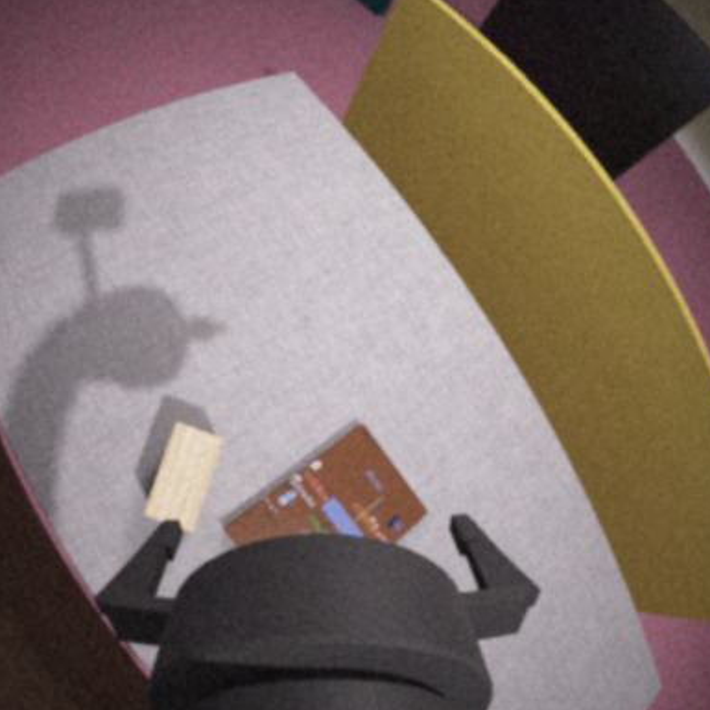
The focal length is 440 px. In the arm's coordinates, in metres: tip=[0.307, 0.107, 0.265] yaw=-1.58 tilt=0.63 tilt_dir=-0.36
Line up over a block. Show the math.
Block: pixel (183, 476)
Spot straight below the gripper: (245, 501)
Gap right in the picture ≈ -0.060 m
Gap up in the picture ≈ 0.022 m
Picture right, in the arm's axes = (cos(yaw), sin(yaw)) = (cos(-1.58), sin(-1.58)) = (-0.009, -1.000)
Picture up, in the arm's axes = (-sin(yaw), cos(yaw)) = (1.000, -0.009)
Move = gap right × picture right + gap up × picture up = -0.060 × (-0.009, -1.000) + 0.022 × (1.000, -0.009) = (0.023, 0.060) m
Target = tip + move = (0.307, 0.107) + (0.023, 0.060) = (0.330, 0.167) m
Distance to move = √(0.023² + 0.060²) = 0.064 m
Lined up already (within 0.02 m)? 0.064 ≥ 0.02, so no
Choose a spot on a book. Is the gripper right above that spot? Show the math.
Book: pixel (336, 497)
Spot straight below the gripper: (245, 501)
Gap right in the picture ≈ 0.091 m
Gap up in the picture ≈ 0.004 m
Picture right, in the arm's axes = (cos(yaw), sin(yaw)) = (cos(-1.58), sin(-1.58)) = (-0.009, -1.000)
Picture up, in the arm's axes = (-sin(yaw), cos(yaw)) = (1.000, -0.009)
Move = gap right × picture right + gap up × picture up = 0.091 × (-0.009, -1.000) + 0.004 × (1.000, -0.009) = (0.003, -0.091) m
Target = tip + move = (0.307, 0.107) + (0.003, -0.091) = (0.310, 0.016) m
Distance to move = √(0.003² + (-0.091)²) = 0.091 m
Lined up (within 0.02 m)? 0.091 ≥ 0.02, so no
